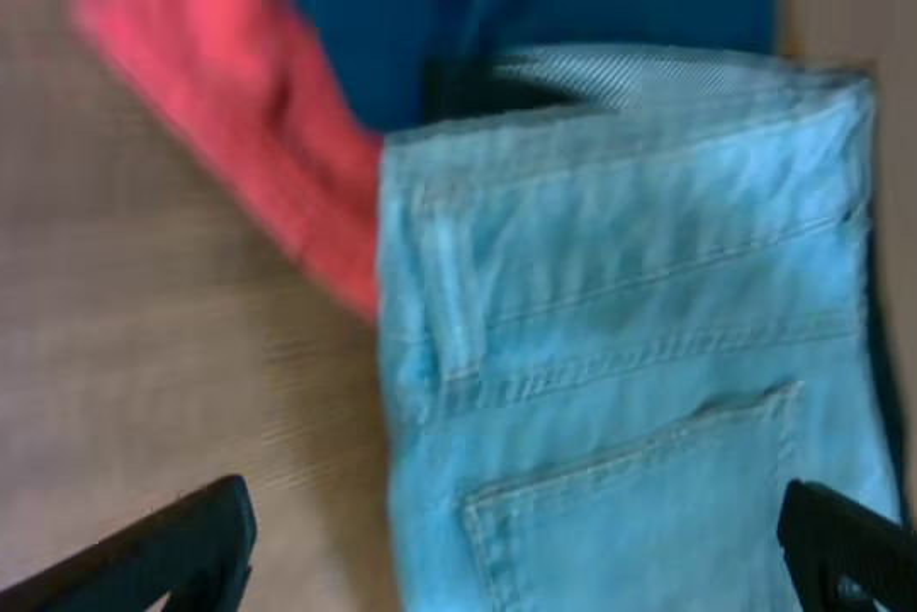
From the camera's view, is the gripper positioned to the right of the blue garment located at column 647, row 398? no
Which way across the photo must the blue garment located at column 647, row 398 be dragged so that it reaches the red garment located at column 221, row 60? Answer right or left. left
To get to the blue garment located at column 647, row 398, does the red garment located at column 221, row 60 need to travel up or down in the frame? down
